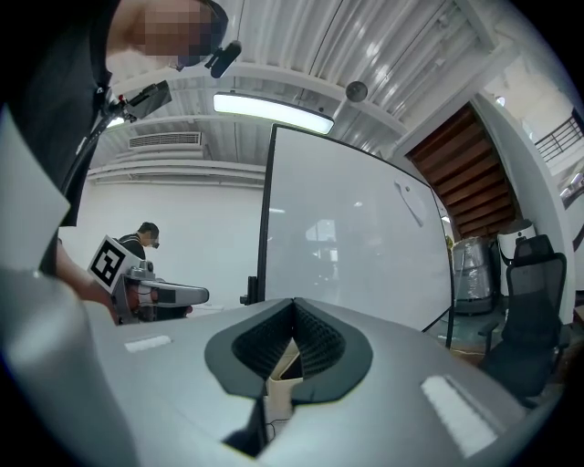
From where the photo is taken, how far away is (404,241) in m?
0.504

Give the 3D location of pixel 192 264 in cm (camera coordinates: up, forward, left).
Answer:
(-47.5, 176.3, 149.1)

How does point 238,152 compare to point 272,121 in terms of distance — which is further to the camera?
point 238,152

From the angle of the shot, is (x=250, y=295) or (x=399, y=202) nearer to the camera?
(x=250, y=295)

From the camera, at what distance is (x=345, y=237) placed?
41.7cm

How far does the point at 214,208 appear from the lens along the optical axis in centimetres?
212.3

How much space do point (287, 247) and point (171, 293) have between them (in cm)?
26.7

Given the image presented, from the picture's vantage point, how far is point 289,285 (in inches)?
12.97

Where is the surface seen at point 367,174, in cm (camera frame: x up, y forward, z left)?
(25.7, 54.8, -33.0)

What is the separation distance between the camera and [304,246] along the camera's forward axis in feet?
1.212

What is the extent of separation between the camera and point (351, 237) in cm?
42.5

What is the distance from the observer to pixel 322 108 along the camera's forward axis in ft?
4.313

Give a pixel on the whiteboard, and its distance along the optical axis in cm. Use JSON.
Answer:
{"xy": [356, 229], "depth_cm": 43.9}

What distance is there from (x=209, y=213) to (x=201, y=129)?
1.303 meters

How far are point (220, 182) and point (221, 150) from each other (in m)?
0.559

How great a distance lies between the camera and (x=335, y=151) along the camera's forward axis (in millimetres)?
530

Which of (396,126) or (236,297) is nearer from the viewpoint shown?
(396,126)

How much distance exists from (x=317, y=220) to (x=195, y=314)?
1811 millimetres

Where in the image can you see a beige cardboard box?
(281, 388)
